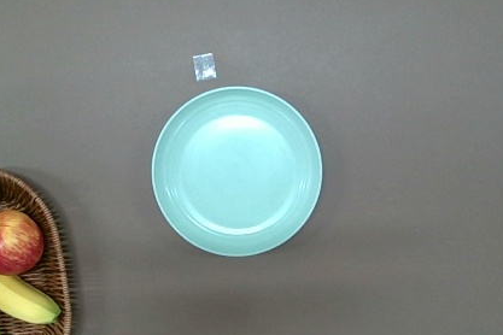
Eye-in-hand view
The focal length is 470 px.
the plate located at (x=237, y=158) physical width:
20 centimeters
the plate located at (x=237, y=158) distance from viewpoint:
56 centimeters
